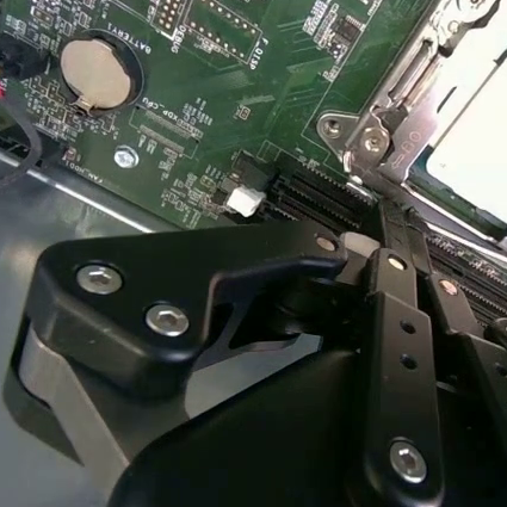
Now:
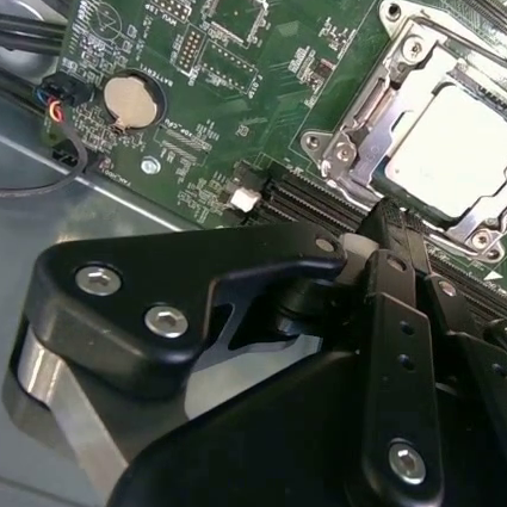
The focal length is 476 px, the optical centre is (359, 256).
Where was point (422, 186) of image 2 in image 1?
[472, 185]
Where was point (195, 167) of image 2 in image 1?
[182, 159]
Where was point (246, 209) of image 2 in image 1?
[246, 213]
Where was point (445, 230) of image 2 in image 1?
[498, 240]
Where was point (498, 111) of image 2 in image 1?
out of view
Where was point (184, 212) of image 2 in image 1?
[169, 216]
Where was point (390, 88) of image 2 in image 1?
[438, 55]
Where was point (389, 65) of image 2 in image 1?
[438, 22]
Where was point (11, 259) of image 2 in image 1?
out of view
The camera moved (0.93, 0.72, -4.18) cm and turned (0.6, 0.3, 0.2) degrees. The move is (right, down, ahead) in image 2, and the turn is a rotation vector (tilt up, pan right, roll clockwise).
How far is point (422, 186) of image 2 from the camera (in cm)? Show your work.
Match in image 1: (472, 185)
Lens distortion: small
Without the rotation = (472, 185) rotated by (-0.6, -0.3, -0.2) degrees = (469, 190)
Parallax in x = 469 - 422 = 47 px
Pixels from centre = 469 - 359 = 110 px
Depth = (focal length · move right - pixels from centre · move ahead) / parallax = (476 · 0.93 - 110 · (-4.18)) / 47 = (442.68 - (-459.8)) / 47 = 902.48 / 47 = 19.2 cm
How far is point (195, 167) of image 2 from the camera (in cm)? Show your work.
Match in image 1: (182, 159)
Lens distortion: small
Without the rotation = (182, 159) rotated by (-0.6, -0.3, -0.2) degrees = (179, 165)
Parallax in x = 179 - 195 = -16 px
Pixels from centre = 179 - 359 = -180 px
Depth = (focal length · move right - pixels from centre · move ahead) / parallax = (476 · 0.93 - (-180) · (-4.18)) / (-16) = (442.68 - 752.4) / (-16) = -309.72 / (-16) = 19.4 cm
